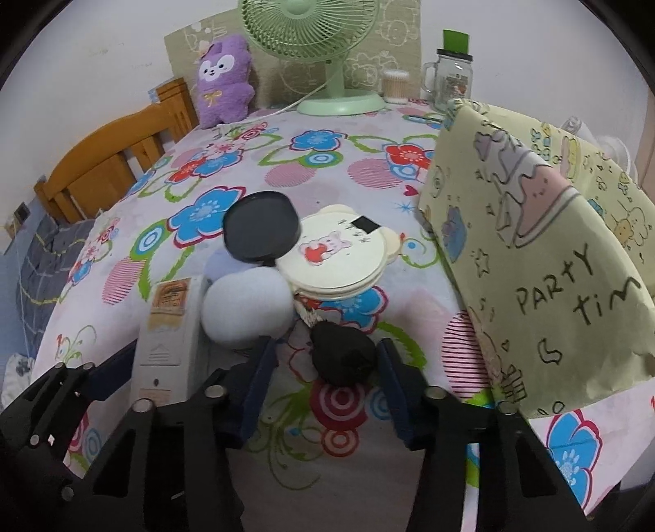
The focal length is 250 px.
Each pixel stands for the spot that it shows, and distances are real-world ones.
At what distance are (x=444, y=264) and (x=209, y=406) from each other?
0.507 feet

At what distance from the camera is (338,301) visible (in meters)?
0.15

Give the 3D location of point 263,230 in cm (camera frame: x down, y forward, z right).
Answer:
(-3.5, 16.9, -4.3)

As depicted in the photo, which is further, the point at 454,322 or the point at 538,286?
the point at 454,322

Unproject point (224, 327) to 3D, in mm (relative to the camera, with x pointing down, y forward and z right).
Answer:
(25, 123, -53)

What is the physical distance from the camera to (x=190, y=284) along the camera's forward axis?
0.14 meters

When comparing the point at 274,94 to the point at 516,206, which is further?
the point at 274,94

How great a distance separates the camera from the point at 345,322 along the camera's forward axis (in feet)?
0.45

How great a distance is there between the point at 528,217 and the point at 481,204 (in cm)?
3.4

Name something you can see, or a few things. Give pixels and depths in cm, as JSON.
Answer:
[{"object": "yellow bag", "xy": [532, 262], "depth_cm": 6.7}, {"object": "cream round case", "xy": [340, 258], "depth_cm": 15.5}, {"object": "dark round lid", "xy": [262, 227], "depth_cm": 17.0}]

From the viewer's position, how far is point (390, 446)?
0.10 metres

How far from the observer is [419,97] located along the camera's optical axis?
17.81 inches

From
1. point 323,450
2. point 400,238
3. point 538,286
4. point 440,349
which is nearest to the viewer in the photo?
point 538,286

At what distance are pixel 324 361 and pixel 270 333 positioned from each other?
31mm

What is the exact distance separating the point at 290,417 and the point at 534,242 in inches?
5.05

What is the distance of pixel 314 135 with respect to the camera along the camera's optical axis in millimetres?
311

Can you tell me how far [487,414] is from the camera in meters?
0.06

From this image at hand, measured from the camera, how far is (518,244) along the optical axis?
74 millimetres
